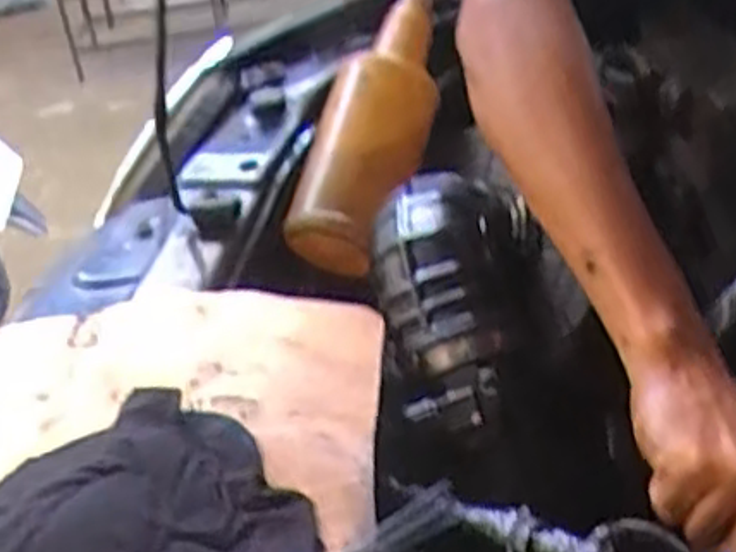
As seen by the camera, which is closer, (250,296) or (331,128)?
(250,296)

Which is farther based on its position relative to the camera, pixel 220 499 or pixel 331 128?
pixel 331 128

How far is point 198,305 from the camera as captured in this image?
65.0cm

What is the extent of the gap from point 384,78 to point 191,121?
188 mm

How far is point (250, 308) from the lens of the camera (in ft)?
2.12

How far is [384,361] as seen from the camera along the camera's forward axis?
617mm

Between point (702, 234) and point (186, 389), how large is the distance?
454 mm

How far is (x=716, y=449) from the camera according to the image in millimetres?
501

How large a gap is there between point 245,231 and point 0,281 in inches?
65.50

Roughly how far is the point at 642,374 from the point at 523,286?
6.15 inches

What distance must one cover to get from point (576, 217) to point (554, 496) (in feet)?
0.58

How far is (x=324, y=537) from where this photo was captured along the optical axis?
18.11 inches

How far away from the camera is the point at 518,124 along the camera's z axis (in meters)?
0.64

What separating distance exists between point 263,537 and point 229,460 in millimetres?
51

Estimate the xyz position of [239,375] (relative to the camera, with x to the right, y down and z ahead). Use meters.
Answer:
(-0.074, 0.058, 0.568)

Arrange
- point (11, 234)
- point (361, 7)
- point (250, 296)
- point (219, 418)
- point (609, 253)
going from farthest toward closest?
point (11, 234), point (361, 7), point (250, 296), point (609, 253), point (219, 418)

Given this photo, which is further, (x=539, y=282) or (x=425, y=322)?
(x=539, y=282)

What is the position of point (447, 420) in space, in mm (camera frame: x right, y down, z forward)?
(48, 87, 591)

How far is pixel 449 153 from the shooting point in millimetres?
841

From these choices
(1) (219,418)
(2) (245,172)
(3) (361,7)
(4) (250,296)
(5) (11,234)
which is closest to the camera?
(1) (219,418)

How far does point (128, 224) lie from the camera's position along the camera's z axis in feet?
2.65

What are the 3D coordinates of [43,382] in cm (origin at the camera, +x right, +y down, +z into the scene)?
(-20.2, 6.6, 61.0)

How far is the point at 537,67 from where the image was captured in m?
0.64
